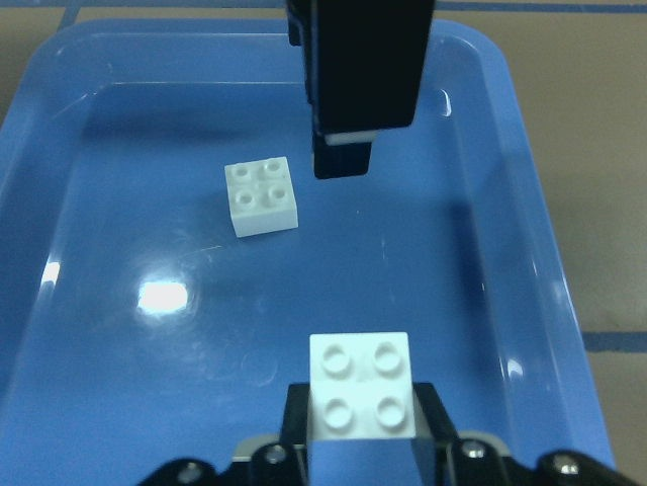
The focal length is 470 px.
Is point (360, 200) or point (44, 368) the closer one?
point (44, 368)

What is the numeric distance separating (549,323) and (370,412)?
8.8 cm

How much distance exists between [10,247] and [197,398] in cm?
11.3

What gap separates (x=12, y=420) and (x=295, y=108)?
0.677ft

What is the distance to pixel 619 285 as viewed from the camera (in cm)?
23.0

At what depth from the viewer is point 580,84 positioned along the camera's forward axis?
29.5 cm

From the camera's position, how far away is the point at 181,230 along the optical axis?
0.237 meters

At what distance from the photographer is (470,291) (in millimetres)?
225

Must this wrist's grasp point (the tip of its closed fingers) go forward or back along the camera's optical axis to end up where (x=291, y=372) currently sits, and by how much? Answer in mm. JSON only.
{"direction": "forward", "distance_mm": 45}

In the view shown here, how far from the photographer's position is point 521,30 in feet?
1.042

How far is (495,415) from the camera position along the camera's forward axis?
19.9cm

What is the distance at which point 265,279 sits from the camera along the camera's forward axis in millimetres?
225

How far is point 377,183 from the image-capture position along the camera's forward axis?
25.4 cm

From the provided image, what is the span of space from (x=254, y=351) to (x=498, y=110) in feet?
0.557

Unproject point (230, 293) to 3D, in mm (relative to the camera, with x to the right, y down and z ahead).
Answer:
(-45, 24, 222)

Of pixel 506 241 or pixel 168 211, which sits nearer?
pixel 506 241

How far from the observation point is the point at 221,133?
26.7 cm

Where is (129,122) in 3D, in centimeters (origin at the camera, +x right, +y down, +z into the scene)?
(-11.2, -6.9, 26.9)

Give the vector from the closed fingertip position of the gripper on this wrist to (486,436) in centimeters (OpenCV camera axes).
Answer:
(4.4, 1.0, 0.4)

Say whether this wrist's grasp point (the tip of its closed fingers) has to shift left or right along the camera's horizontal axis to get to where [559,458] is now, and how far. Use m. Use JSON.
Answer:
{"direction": "right", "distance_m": 0.041}

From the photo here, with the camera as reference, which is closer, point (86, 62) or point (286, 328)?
point (286, 328)

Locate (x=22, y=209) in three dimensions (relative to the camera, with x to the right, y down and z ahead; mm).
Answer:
(-146, -16, 226)

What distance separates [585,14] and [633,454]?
28.6cm

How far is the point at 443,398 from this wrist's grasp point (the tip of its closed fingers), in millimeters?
58

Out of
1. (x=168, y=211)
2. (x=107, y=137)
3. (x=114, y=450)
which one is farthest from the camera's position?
(x=107, y=137)

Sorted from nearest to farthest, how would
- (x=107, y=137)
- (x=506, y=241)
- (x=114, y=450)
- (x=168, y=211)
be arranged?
1. (x=114, y=450)
2. (x=506, y=241)
3. (x=168, y=211)
4. (x=107, y=137)

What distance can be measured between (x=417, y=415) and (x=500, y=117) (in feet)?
0.529
